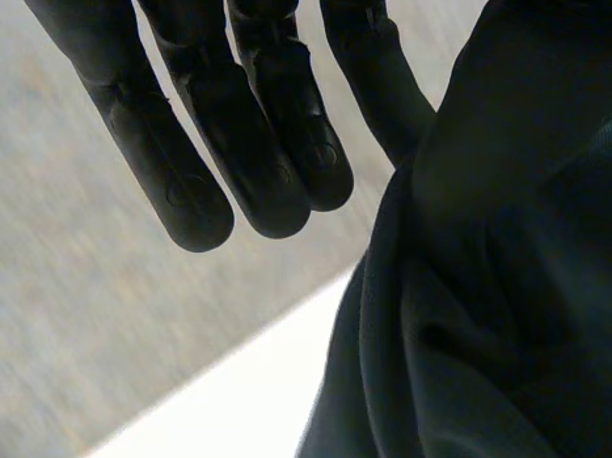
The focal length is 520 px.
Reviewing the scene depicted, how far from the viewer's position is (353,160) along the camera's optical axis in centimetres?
69.2

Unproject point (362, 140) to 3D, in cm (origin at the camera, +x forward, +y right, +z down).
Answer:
(69.1, 7.6, -11.8)

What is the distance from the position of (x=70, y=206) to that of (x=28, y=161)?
0.065 metres

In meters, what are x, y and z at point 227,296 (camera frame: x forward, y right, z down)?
(0.677, -0.102, 0.088)

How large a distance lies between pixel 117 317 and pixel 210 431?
0.207 metres

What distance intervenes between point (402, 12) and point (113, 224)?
18.08 inches

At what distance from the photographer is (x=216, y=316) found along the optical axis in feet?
2.221

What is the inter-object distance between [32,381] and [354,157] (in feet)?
1.609

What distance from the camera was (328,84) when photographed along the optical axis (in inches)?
26.37

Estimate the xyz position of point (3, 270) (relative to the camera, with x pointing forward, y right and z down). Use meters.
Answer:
(0.612, -0.350, 0.048)

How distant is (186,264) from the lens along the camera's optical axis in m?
0.659

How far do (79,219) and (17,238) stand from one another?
0.230 ft

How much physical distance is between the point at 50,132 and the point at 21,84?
58 millimetres

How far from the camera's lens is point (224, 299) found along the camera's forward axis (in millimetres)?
677

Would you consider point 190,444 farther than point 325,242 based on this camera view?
No

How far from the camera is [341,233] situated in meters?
0.702

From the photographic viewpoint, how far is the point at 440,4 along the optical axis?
68.9 centimetres

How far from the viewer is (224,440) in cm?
49.6

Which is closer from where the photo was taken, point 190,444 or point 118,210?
point 190,444

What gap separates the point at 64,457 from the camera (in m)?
0.656
